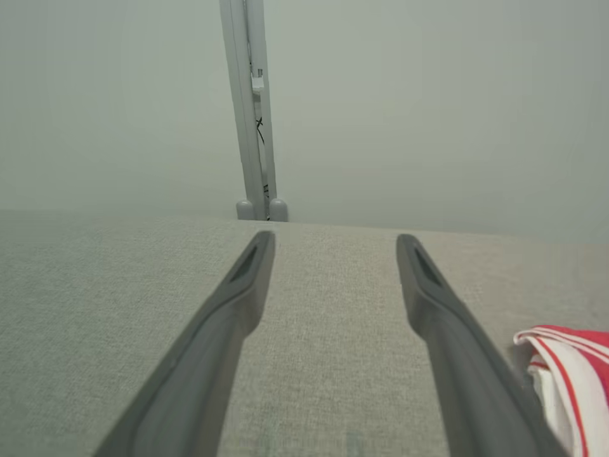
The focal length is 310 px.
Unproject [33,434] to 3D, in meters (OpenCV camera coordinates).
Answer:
(-0.153, 0.116, 0.184)

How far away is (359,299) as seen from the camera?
0.864 ft

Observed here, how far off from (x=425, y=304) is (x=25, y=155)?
36.63 inches

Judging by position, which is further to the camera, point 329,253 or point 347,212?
point 347,212

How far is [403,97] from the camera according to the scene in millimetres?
547

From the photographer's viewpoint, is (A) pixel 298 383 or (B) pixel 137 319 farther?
(B) pixel 137 319

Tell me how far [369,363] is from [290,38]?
0.538 metres

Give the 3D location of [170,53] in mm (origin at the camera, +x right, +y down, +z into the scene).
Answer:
(-236, -310, 571)

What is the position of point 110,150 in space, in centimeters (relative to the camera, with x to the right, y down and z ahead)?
(-40.3, -16.2, 68.7)

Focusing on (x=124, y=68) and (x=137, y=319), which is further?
(x=124, y=68)

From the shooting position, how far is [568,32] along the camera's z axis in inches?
17.41

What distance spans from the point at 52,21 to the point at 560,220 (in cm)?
103.9

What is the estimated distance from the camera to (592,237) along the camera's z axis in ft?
1.950

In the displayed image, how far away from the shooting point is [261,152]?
26.02 inches

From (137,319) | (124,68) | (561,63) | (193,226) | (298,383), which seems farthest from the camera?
(124,68)

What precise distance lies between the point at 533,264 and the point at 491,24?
1.335ft

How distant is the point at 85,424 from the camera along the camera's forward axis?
7.41 inches

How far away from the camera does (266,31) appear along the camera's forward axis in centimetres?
54.0

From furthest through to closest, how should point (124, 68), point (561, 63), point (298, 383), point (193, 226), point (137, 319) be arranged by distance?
point (124, 68) → point (561, 63) → point (193, 226) → point (137, 319) → point (298, 383)

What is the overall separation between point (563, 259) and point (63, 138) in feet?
2.955

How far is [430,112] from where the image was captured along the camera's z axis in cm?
55.0

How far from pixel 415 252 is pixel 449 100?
548 millimetres

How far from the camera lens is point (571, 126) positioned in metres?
0.507
